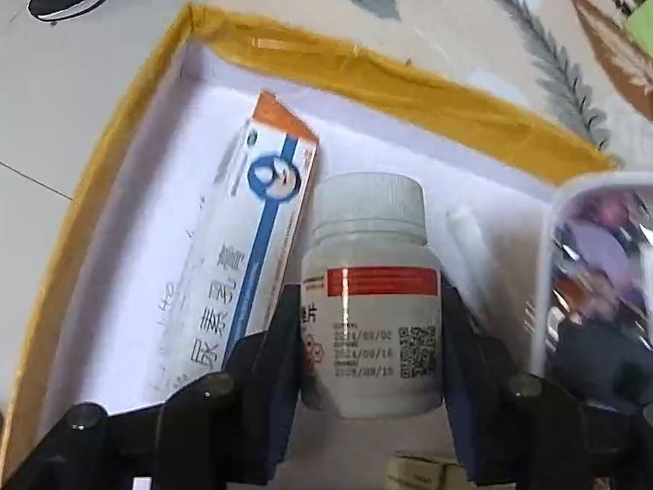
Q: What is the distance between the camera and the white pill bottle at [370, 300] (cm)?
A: Close to 10cm.
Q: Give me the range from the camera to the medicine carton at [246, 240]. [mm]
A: Around 147mm.
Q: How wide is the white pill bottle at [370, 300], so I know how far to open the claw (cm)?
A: I'd estimate 3cm.
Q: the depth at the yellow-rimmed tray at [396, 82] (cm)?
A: 19cm, roughly.
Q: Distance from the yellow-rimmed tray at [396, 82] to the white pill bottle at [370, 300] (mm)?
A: Close to 112mm.
